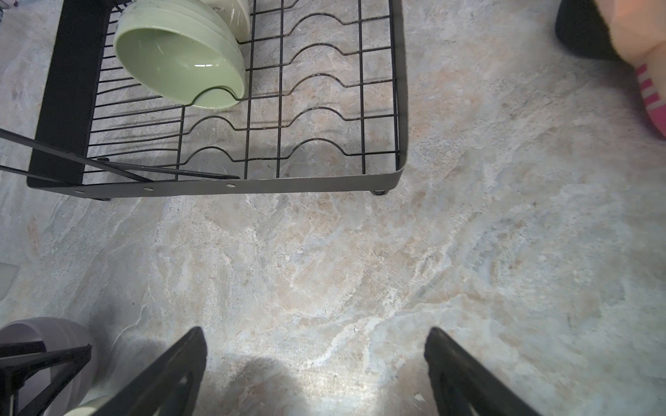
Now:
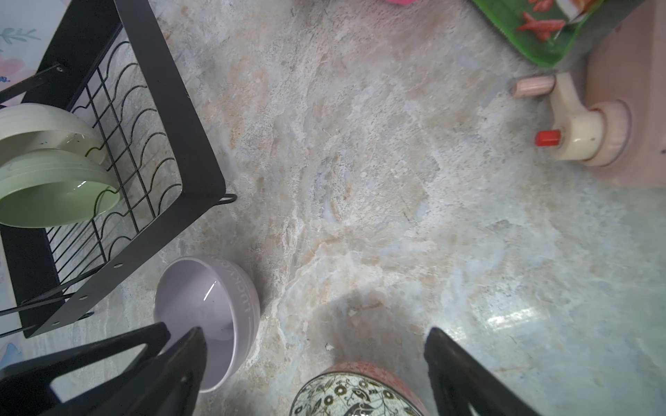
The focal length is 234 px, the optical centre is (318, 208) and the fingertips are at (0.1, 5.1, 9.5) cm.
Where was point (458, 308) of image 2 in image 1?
out of view
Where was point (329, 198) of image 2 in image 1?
[493, 257]
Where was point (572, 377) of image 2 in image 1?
out of view
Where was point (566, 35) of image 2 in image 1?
out of view
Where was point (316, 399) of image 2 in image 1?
out of view
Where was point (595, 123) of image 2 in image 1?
out of view
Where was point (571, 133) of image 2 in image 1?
out of view
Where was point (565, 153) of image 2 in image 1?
out of view
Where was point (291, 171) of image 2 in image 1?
[462, 207]
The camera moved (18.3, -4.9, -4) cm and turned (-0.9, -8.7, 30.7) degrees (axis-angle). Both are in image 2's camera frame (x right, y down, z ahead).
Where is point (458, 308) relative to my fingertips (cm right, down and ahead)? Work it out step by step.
Same point in image 1: out of view, so can't triangulate
Estimated depth: about 19.1 cm
Right of the camera: about 11.5 cm
Down from the camera: about 7.6 cm
From the fingertips = (right, down, depth) - fingertips = (11.5, 7.6, 19.1) - (0.1, 5.1, 9.5) = (11.4, 2.5, 9.6) cm
If I closed now, would that point be between the fingertips? no
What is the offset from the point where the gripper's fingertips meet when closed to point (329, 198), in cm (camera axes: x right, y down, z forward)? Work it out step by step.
Same point in image 1: (493, 257)
Lens distortion: small
Without the rotation = (493, 257) rotated by (0.9, 8.7, -30.7) degrees = (554, 140)
Shift in x = 554 - 329 = 225 px
Pixels from centre = 554 - 318 = 236 px
Depth = (focal length * move right - pixels from centre * move ahead) / shift = (234 * 18.3 - 236 * (-4)) / 225 = (4282.2 - (-944)) / 225 = 5226.2 / 225 = 23.2 cm
Right of the camera = (x - centre x) * depth / focal length = (329 - 318) * 23.2 / 234 = 1.1 cm
Down from the camera = (y - centre y) * depth / focal length = (198 - 208) * 23.2 / 234 = -1.0 cm
From the fingertips = (right, down, depth) - fingertips = (1.1, -1.0, 23.2) - (0.1, 5.1, 9.5) = (1.0, -6.1, 13.7) cm
If I closed now, would that point be between the fingertips? no
